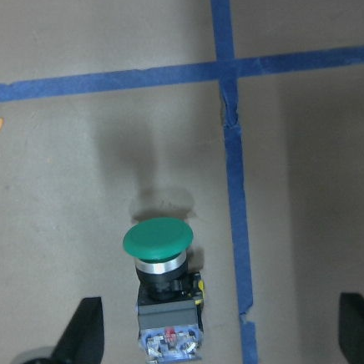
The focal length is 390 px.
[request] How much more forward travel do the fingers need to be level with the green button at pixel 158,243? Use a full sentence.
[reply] The green button at pixel 158,243 lies ahead of the gripper tips, along the gripper axis, by 4.5 centimeters.
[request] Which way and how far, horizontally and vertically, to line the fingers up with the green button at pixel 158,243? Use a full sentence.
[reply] Lining the jaws up with the green button at pixel 158,243 requires a translation of 2.8 centimeters left and 1.1 centimeters up.
